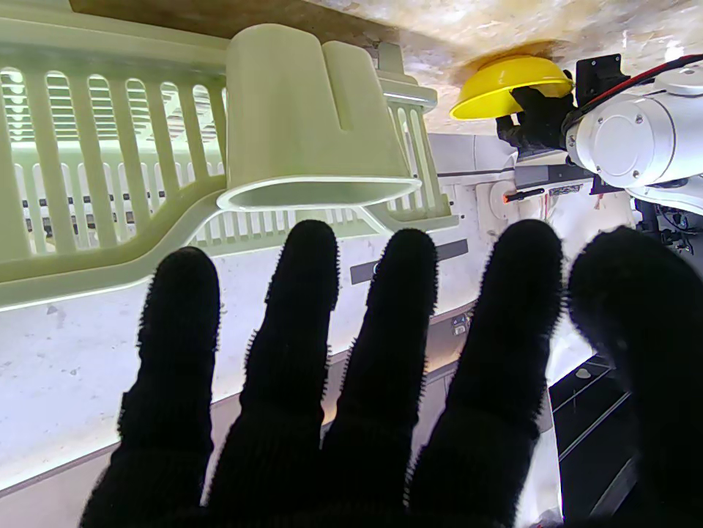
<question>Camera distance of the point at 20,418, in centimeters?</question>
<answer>~47.5 centimeters</answer>
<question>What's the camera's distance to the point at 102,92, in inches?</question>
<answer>~9.3 inches</answer>
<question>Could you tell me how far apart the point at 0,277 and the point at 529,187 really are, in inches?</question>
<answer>~43.3 inches</answer>
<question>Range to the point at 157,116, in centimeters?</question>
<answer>~25.2 centimeters</answer>
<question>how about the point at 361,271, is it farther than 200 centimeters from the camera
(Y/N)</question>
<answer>N</answer>
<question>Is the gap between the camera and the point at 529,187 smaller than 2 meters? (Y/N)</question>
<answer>Y</answer>
